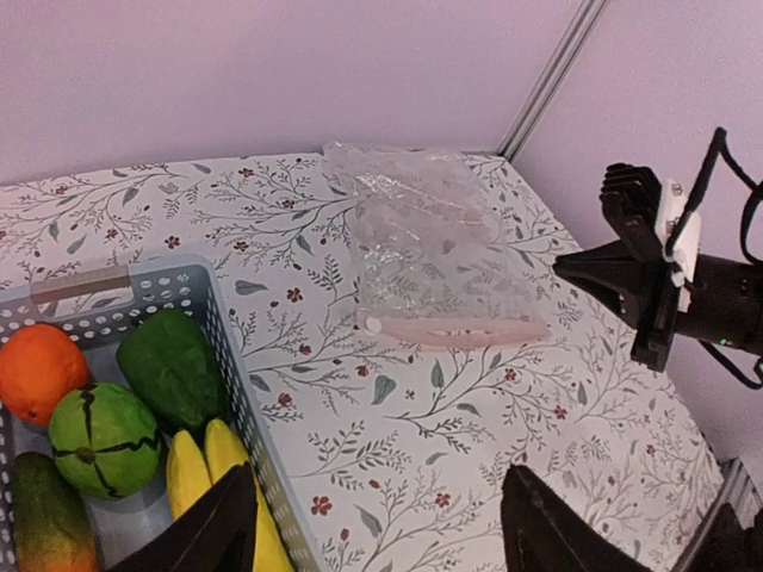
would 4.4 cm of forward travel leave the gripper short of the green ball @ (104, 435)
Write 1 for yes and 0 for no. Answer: 1
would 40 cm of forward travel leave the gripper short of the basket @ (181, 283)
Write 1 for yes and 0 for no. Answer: 0
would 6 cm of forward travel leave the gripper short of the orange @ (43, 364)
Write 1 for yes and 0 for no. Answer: 1
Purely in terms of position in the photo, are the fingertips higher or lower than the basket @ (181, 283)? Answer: In the photo, the fingertips appear lower than the basket @ (181, 283).
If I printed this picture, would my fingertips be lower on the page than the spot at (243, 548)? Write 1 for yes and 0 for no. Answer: 0.
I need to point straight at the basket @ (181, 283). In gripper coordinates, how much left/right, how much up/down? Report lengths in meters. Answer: To line the gripper up with the basket @ (181, 283) in its own frame, it should move 0.152 m to the left and 0.038 m down.
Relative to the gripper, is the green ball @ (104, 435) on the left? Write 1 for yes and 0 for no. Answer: 1
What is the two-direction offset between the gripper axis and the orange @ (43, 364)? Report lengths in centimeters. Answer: The in-plane displacement from the gripper axis to the orange @ (43, 364) amounts to 22.8 cm to the left and 5.3 cm down.
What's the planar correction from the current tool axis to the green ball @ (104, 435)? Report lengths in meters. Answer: Move 0.161 m to the left and 0.076 m down.
